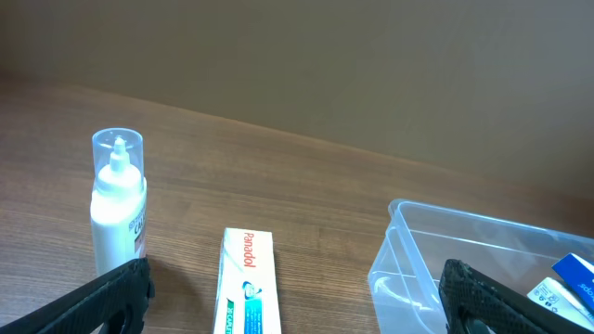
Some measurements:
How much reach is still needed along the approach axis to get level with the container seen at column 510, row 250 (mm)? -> 185mm
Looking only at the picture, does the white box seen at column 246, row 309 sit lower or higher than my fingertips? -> lower
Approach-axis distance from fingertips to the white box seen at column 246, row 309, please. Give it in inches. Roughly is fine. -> 4in
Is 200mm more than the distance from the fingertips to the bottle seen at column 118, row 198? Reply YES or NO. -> YES
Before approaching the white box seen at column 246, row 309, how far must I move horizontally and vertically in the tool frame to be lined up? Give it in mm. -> left 40mm; down 132mm
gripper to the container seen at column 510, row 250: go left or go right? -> right
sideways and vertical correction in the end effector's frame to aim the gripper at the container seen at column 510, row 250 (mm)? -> right 235mm; down 153mm
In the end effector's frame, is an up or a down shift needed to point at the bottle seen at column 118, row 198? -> down
